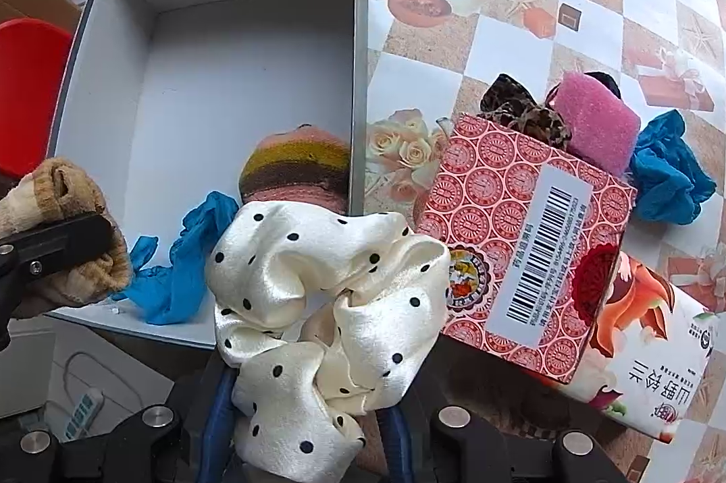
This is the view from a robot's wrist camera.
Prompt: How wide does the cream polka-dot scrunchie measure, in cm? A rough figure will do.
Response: 5 cm

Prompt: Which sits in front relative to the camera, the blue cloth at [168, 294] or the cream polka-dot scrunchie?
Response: the cream polka-dot scrunchie

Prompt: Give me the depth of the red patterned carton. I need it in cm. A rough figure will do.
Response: 13 cm

